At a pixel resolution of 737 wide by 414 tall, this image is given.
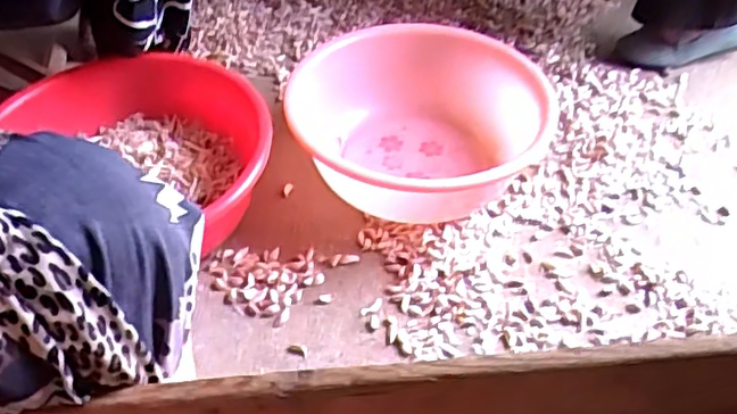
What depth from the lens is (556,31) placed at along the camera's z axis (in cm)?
124.4

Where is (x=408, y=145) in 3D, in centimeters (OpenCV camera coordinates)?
(6.1, -9.4, 105.9)

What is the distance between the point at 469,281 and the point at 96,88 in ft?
2.064

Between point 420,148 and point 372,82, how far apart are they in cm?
12.2

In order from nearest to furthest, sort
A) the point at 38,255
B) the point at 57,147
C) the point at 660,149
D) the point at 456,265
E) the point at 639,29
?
1. the point at 38,255
2. the point at 57,147
3. the point at 456,265
4. the point at 660,149
5. the point at 639,29

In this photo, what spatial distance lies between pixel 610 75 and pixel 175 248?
100.0 cm

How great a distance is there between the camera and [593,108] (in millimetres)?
1111

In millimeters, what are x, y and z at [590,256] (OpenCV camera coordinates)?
(292, 65, 918)

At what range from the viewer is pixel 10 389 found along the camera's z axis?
0.925ft

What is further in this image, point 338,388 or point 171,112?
point 171,112

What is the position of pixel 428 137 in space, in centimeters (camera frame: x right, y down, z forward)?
(9.3, -10.9, 109.0)

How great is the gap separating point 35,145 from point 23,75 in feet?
3.062

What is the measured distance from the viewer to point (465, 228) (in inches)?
36.71

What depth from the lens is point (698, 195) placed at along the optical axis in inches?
39.08

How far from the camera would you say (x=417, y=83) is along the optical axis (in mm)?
1080

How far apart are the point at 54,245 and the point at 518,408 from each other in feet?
0.747

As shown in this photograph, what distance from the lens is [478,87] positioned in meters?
1.088

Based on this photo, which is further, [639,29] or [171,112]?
[639,29]

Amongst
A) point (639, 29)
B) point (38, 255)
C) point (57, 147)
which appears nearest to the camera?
point (38, 255)

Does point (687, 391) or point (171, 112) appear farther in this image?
point (171, 112)

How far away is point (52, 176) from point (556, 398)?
0.256m

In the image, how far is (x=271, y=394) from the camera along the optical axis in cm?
31.9

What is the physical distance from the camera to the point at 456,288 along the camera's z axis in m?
0.866
